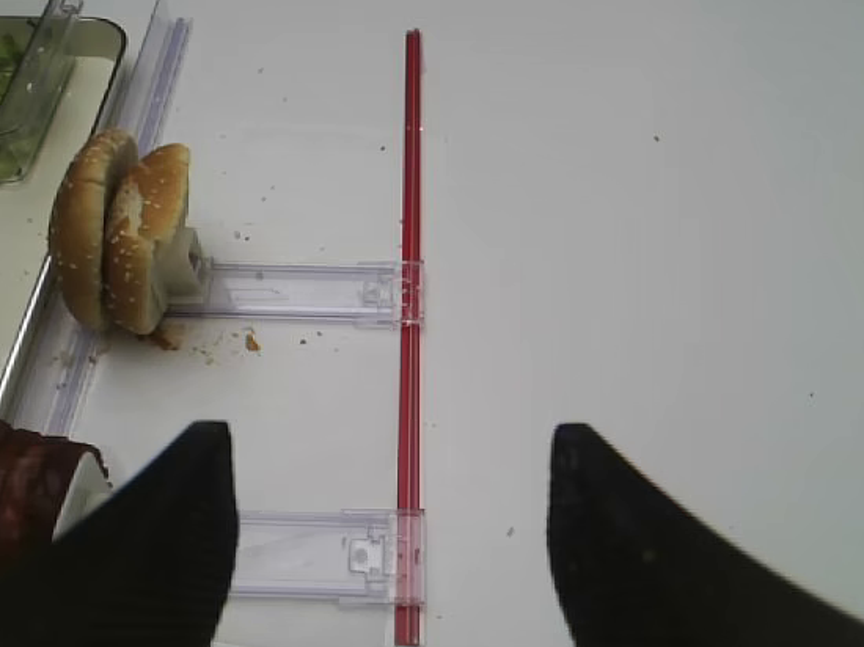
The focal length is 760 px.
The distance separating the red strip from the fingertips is 9.5 inches.
